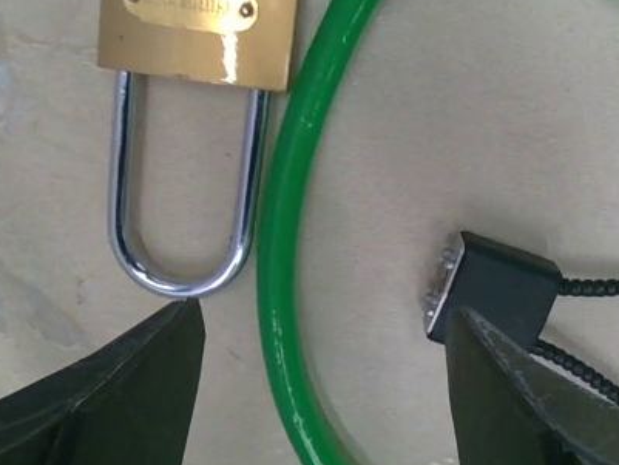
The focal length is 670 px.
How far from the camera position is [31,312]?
9.18 inches

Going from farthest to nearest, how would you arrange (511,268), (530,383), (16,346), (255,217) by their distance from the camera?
1. (16,346)
2. (255,217)
3. (511,268)
4. (530,383)

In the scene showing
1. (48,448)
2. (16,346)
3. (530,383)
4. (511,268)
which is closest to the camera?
(48,448)

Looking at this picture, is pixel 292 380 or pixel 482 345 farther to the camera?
pixel 292 380

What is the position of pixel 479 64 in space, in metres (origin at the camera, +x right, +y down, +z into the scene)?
(0.051, -0.050, 0.194)

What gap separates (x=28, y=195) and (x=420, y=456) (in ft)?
0.52

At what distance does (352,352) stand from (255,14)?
0.366 feet

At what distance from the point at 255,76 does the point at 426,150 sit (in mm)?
57

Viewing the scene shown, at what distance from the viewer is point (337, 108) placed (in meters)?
0.20

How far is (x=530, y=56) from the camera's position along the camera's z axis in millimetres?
192

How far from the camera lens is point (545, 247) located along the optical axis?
206 millimetres

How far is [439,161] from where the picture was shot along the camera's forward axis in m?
0.20

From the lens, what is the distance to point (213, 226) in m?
0.22

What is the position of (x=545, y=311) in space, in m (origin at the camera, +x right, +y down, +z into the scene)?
(0.070, 0.023, 0.191)

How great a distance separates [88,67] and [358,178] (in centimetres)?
9.1

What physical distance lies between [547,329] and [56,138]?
170 millimetres

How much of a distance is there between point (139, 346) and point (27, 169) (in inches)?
5.08

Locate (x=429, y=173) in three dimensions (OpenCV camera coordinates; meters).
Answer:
(0.038, -0.018, 0.204)

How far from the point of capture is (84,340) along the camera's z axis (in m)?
0.23

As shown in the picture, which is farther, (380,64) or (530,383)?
(380,64)

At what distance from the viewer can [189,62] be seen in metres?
0.19

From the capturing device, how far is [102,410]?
0.297ft

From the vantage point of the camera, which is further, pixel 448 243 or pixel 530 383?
pixel 448 243
